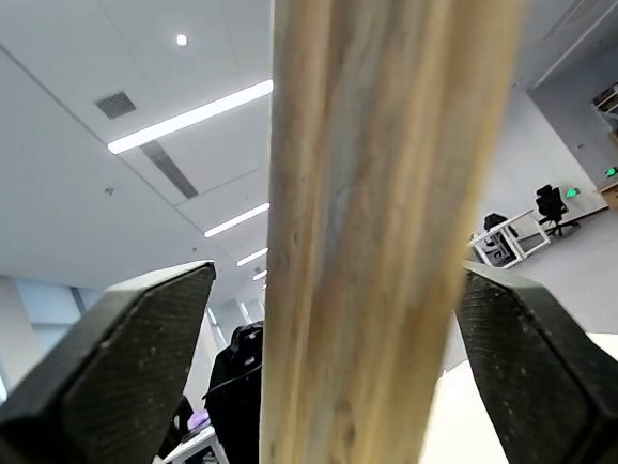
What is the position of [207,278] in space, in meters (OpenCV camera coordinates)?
(-0.030, 0.014, 0.098)

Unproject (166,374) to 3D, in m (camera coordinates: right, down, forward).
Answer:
(-0.032, 0.032, 0.071)

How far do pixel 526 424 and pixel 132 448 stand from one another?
0.07 m

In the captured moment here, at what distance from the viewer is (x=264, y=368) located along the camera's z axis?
8.3cm

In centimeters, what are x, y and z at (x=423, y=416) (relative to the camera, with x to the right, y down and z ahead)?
(2.7, 4.4, 7.4)

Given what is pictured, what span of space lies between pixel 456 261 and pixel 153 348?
64 millimetres

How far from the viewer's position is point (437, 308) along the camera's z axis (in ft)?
0.21

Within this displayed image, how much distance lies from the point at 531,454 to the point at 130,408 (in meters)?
0.07

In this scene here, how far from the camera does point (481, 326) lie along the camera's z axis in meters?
0.07

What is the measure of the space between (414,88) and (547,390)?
0.186 feet

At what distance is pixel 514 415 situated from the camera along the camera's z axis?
6.3 cm

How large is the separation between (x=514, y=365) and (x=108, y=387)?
0.08m

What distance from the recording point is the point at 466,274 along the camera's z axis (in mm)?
82

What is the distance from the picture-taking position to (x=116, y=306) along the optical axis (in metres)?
0.07

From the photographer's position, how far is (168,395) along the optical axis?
75 mm

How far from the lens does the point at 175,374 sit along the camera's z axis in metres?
0.08

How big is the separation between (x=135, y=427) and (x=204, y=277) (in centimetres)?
4.3

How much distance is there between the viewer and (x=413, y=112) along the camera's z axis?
57mm
